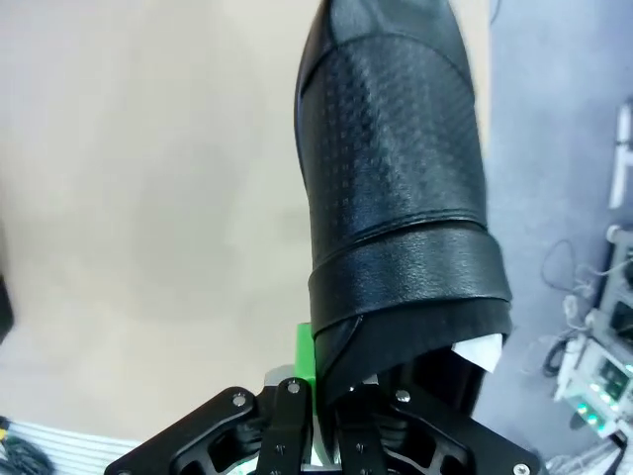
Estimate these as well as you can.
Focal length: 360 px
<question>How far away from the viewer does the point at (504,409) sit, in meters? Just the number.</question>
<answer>1.726</answer>
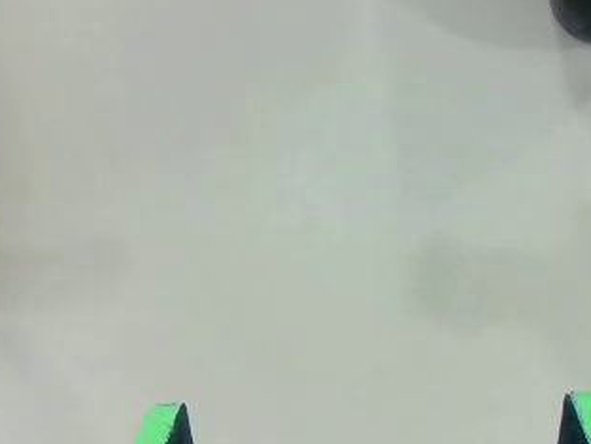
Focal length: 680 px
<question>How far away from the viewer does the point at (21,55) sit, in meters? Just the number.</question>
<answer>0.389</answer>
